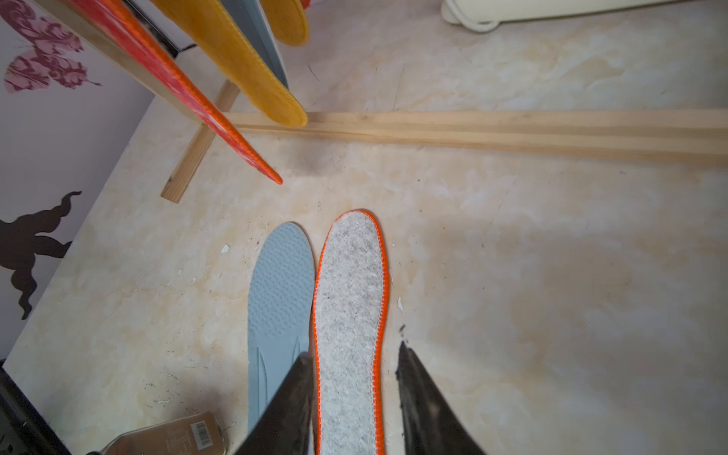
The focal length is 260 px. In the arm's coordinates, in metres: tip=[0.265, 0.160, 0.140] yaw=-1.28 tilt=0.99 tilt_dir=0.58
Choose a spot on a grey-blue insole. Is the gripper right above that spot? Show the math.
Grey-blue insole: at (284, 277)
Where the gripper would land: (420, 360)
Gap right in the image ≈ -0.137 m
Gap up in the image ≈ 0.072 m
Image right, in the arm's axes = (cos(yaw), sin(yaw)) = (cos(-1.28), sin(-1.28)) = (0.287, -0.958)
Image up, in the arm's axes = (-sin(yaw), cos(yaw)) = (0.958, 0.287)
Move = gap right × image right + gap up × image up = -0.137 × (0.287, -0.958) + 0.072 × (0.958, 0.287) = (0.030, 0.152) m
New position = tip + move = (0.265, 0.160) + (0.030, 0.152) = (0.295, 0.312) m
Distance to move = √(0.030² + 0.152²) = 0.155 m
Lined up (within 0.02 m)? 0.155 ≥ 0.02, so no
